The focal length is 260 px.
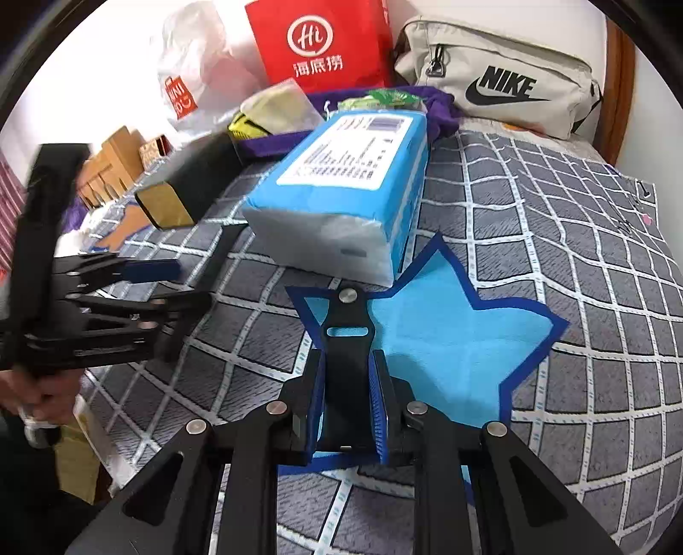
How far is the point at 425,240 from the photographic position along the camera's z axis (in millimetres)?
173

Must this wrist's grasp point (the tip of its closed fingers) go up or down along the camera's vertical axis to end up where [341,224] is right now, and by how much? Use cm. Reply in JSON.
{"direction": "up", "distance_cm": 6.8}

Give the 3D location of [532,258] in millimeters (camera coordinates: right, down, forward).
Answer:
(118, -20, 136)

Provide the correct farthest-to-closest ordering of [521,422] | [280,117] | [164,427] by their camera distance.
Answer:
[280,117] → [164,427] → [521,422]

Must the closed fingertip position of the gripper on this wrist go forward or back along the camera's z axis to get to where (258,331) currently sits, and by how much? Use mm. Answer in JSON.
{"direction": "forward", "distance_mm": 22}

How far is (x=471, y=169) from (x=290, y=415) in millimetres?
252

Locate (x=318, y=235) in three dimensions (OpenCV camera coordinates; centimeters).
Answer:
(-1.5, -2.9, 13.8)

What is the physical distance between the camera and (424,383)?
4.58 inches

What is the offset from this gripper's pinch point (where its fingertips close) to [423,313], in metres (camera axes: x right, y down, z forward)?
(0.041, -0.024, 0.011)

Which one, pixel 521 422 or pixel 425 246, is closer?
pixel 521 422

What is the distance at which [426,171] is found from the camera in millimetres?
225

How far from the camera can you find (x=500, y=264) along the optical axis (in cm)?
14.5

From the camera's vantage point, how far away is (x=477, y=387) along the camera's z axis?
4.19 inches

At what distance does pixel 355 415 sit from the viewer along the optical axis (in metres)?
0.104

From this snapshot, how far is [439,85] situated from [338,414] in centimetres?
44.9

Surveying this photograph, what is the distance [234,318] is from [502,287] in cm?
16.8

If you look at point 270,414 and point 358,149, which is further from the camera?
point 358,149

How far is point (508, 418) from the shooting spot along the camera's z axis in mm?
94

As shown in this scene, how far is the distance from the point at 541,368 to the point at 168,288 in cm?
27.1

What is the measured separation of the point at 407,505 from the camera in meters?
0.083

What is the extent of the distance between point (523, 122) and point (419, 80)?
0.181 meters

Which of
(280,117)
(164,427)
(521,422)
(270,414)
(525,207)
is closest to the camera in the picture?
(270,414)

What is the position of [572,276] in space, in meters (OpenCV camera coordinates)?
(0.155, -0.009, 0.130)

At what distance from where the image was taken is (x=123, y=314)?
0.110m

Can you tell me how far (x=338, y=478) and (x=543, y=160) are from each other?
0.377 metres

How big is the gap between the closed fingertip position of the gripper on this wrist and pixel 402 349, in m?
0.028
